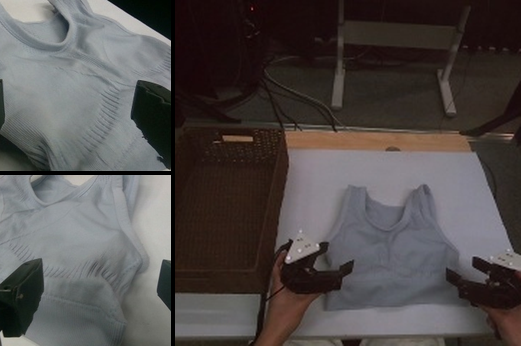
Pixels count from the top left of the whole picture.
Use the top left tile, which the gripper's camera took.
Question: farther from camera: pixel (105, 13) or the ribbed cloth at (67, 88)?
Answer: pixel (105, 13)

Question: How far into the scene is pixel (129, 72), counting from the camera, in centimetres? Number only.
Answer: 23.8

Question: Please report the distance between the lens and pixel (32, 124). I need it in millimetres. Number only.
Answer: 104

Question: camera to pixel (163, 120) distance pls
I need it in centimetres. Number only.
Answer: 8.3

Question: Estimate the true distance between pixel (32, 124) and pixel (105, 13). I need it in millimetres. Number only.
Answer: 376

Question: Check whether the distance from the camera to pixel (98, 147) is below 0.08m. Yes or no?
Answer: no

